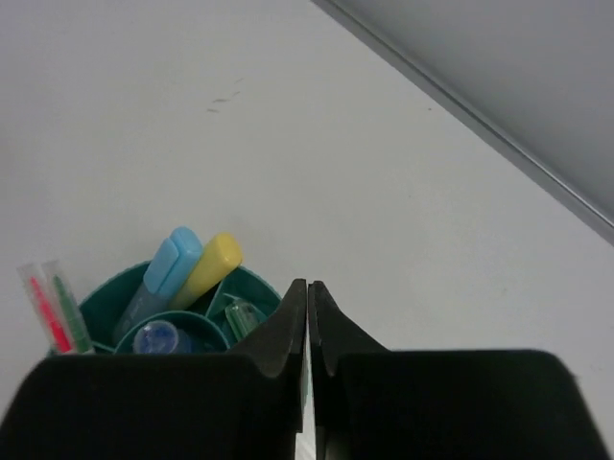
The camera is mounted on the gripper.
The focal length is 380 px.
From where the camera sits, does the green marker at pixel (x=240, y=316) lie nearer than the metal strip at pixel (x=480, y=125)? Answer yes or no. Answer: Yes
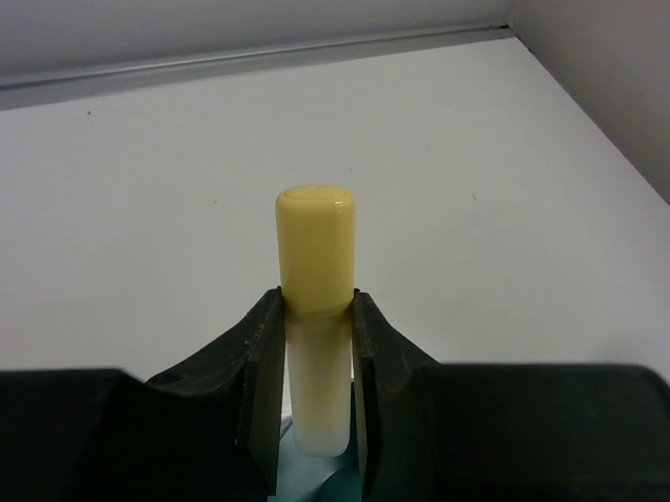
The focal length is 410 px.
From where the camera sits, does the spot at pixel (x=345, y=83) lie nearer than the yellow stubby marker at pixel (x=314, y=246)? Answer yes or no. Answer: No
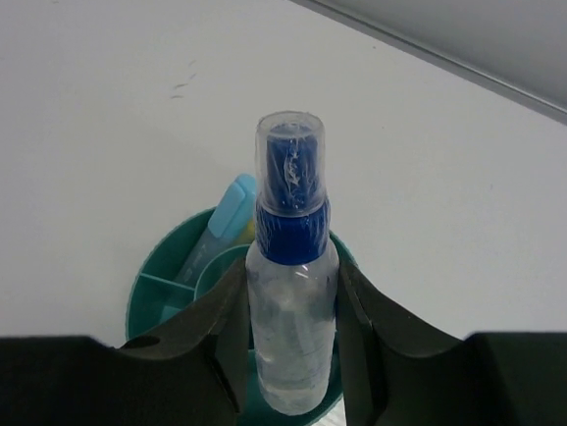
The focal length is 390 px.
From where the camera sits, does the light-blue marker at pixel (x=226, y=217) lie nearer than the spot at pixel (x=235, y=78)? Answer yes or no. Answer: Yes
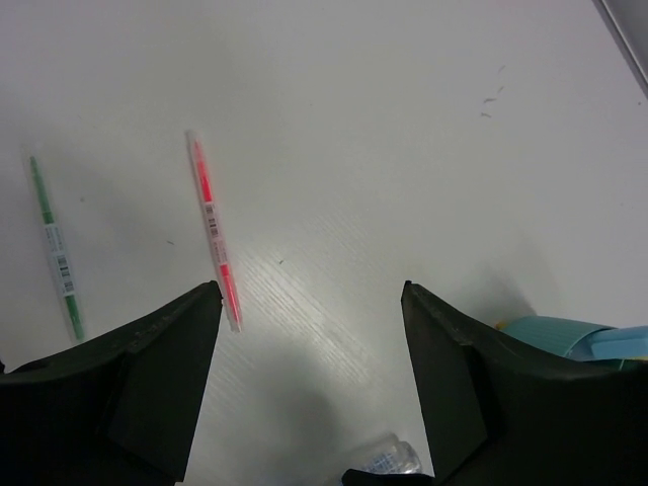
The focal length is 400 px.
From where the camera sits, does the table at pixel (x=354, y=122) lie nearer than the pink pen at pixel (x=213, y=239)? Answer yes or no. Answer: No
